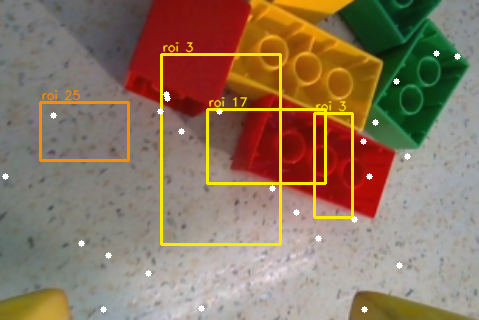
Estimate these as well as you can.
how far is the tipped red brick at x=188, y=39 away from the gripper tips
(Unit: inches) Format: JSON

{"answer_in": 3.3}

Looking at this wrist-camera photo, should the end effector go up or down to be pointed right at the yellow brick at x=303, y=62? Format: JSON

{"answer": "up"}

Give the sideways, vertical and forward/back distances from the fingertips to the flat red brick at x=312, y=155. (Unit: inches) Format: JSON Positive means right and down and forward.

{"right_in": 1.7, "down_in": -0.7, "forward_in": 2.7}

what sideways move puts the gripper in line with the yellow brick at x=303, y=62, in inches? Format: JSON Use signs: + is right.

{"right_in": 1.5}

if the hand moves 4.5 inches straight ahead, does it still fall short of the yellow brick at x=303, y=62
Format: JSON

{"answer": false}

